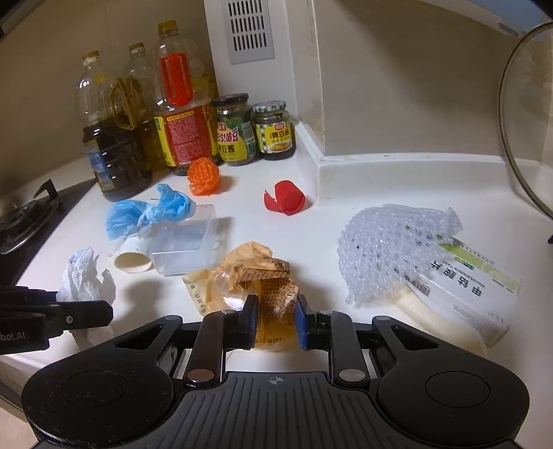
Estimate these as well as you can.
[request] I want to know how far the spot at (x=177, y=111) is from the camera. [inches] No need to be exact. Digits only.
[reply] 15
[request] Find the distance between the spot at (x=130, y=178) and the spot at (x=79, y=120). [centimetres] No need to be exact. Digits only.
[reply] 15
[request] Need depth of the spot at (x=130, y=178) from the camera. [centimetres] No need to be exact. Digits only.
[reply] 40
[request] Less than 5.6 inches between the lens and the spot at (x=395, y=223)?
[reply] No.
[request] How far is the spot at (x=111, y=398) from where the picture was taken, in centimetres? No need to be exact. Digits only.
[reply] 4
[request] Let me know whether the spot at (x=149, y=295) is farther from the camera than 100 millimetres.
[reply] Yes.
